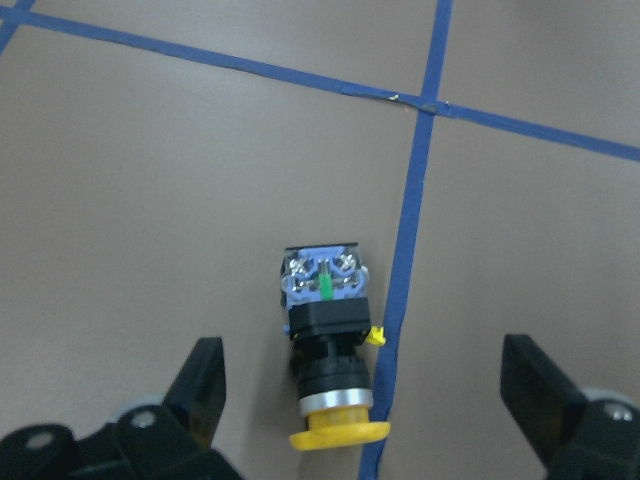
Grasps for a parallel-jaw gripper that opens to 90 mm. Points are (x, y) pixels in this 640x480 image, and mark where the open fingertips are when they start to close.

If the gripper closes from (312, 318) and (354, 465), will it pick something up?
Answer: No

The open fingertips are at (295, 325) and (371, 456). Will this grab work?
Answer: No

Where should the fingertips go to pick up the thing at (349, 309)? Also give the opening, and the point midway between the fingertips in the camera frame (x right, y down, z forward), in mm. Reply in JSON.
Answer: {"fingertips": [[261, 352], [403, 339]], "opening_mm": 62, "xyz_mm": [2, 47, 204]}

